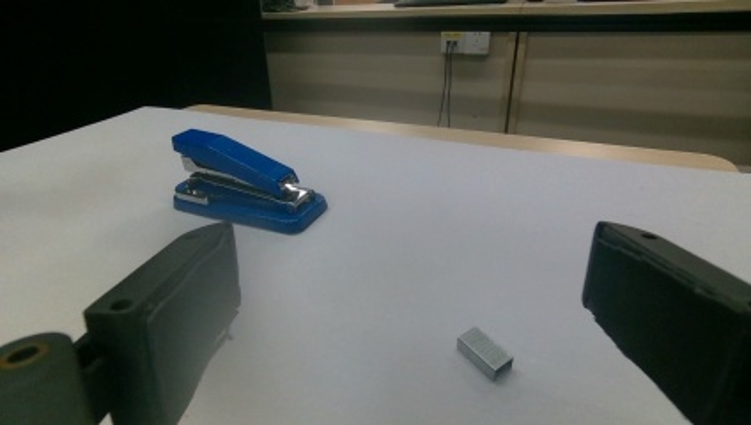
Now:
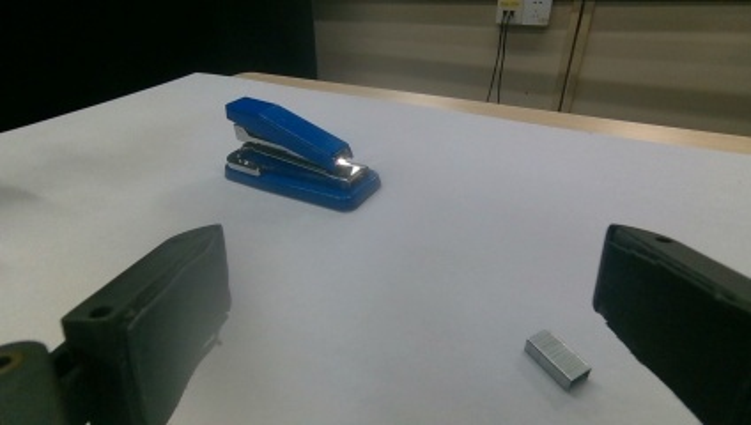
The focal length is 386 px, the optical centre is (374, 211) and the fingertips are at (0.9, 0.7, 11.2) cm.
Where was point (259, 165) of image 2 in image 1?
[207, 194]
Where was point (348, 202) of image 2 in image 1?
[295, 225]
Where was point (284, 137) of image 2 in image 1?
[231, 166]
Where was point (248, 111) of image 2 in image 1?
[195, 142]
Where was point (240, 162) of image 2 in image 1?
[188, 192]
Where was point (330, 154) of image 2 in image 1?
[276, 180]
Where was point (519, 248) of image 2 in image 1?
[455, 258]
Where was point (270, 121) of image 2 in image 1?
[216, 151]
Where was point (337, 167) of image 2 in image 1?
[284, 192]
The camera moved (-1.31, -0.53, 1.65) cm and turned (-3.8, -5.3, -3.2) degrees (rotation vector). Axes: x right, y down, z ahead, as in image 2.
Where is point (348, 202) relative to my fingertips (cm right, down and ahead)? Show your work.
Same point in image 1: (295, 225)
Lens distortion: small
Corrected for the turn = (295, 225) rotated by (3.8, 5.3, 3.2) degrees = (332, 196)
Parallax in x = 332 - 348 = -16 px
Pixels from centre = 332 - 374 = -42 px
Depth = (focal length × move right - pixels from centre × move ahead) / parallax = (386 × (-1.31) - (-42) × 1.65) / (-16) = (-505.66 - (-69.3)) / (-16) = -436.36 / (-16) = 27.3 cm
Right of the camera = (x - centre x) × depth / focal length = (348 - 374) × 27.3 / 386 = -1.8 cm
Down from the camera = (y - centre y) × depth / focal length = (202 - 211) × 27.3 / 386 = -0.6 cm
Offset = (right, down, depth) - fingertips = (-1.8, -0.6, 27.3) - (0.9, 0.7, 11.2) = (-2.7, -1.3, 16.1) cm
Between the fingers? no
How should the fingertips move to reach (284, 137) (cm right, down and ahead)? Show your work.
Same point in image 1: (231, 166)
Lens distortion: small
Corrected for the turn = (231, 166) rotated by (3.8, 5.3, 3.2) degrees = (272, 135)
Parallax in x = 272 - 284 = -12 px
Pixels from centre = 272 - 374 = -102 px
Depth = (focal length × move right - pixels from centre × move ahead) / parallax = (386 × (-1.31) - (-102) × 1.65) / (-12) = (-505.66 - (-168.3)) / (-12) = -337.36 / (-12) = 28.1 cm
Right of the camera = (x - centre x) × depth / focal length = (284 - 374) × 28.1 / 386 = -6.6 cm
Down from the camera = (y - centre y) × depth / focal length = (137 - 211) × 28.1 / 386 = -5.4 cm
Offset = (right, down, depth) - fingertips = (-6.6, -5.4, 28.1) - (0.9, 0.7, 11.2) = (-7.5, -6.1, 16.9) cm
Between the fingers? no
